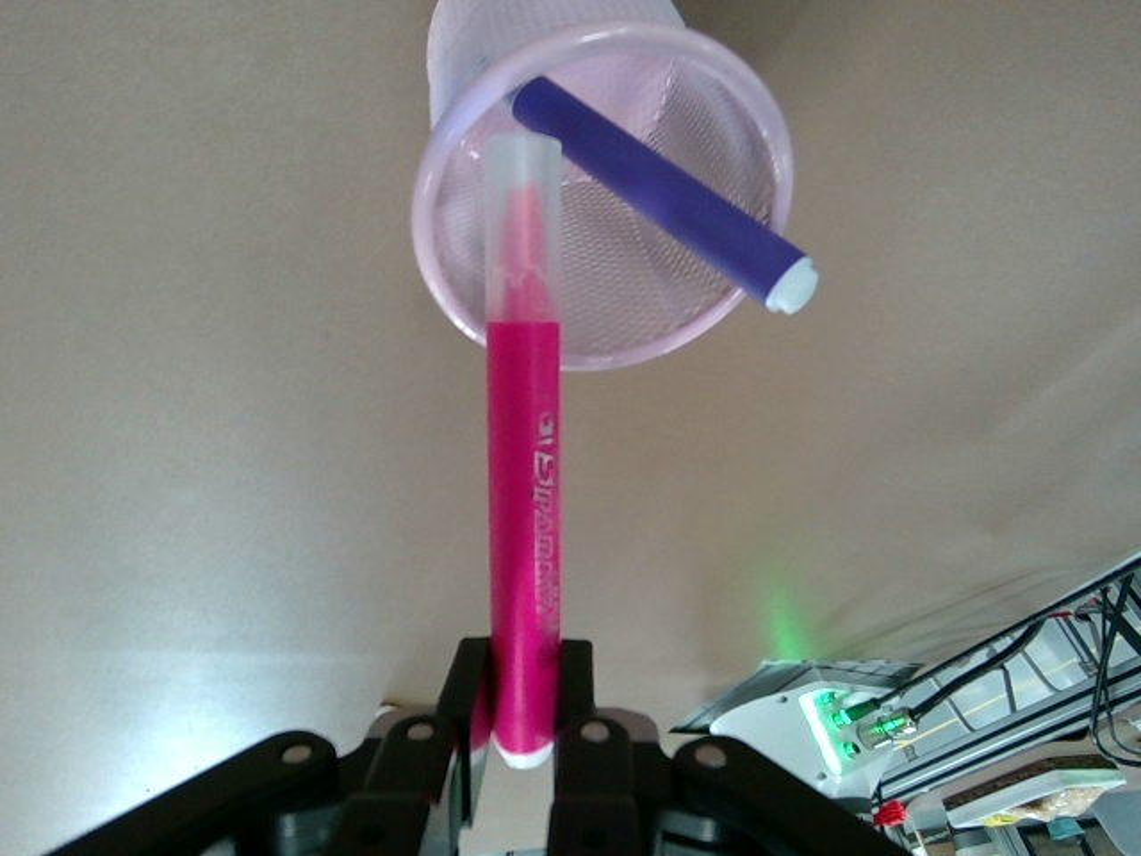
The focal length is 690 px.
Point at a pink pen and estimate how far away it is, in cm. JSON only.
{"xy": [525, 161], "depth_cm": 12.9}
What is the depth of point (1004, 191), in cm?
29.1
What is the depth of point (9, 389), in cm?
28.4
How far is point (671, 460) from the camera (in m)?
0.397
